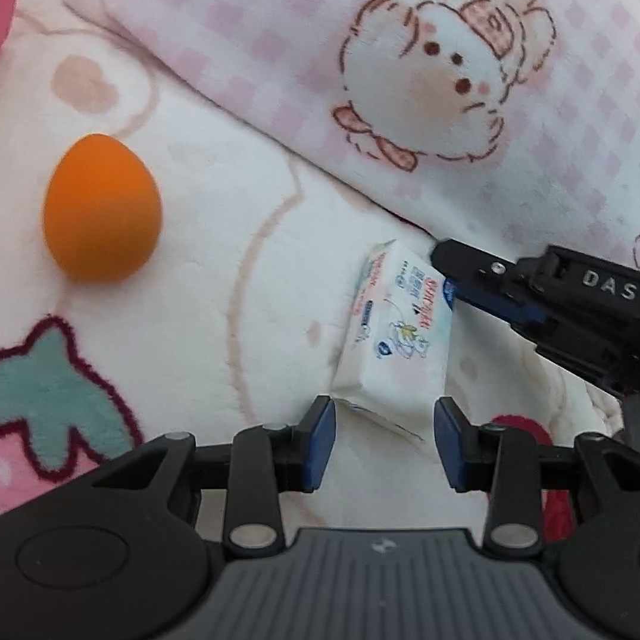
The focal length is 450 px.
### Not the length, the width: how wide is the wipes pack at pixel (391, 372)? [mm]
45 millimeters

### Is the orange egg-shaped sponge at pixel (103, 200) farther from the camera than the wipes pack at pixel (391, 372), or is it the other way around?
the wipes pack

